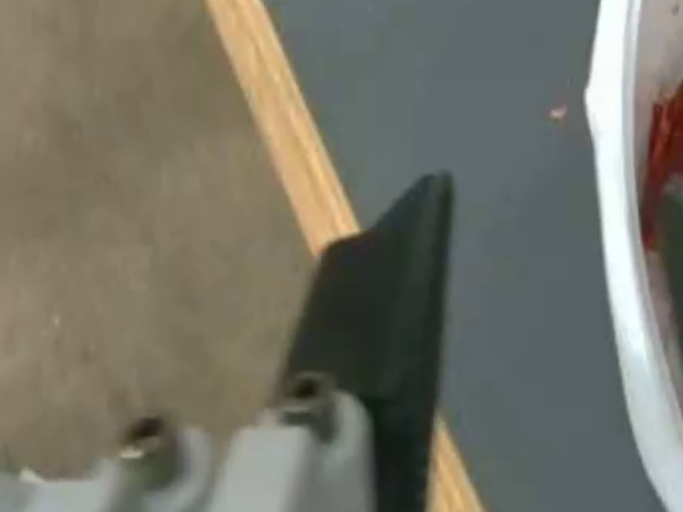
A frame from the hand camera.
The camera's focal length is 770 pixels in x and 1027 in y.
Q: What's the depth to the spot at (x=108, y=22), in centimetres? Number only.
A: 115.0
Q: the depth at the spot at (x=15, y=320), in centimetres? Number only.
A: 108.9
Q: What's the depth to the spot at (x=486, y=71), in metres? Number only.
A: 0.234
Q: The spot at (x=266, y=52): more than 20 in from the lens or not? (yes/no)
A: No
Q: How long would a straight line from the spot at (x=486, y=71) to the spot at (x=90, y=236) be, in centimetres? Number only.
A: 94.0
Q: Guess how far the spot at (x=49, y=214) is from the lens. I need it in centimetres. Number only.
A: 111.0
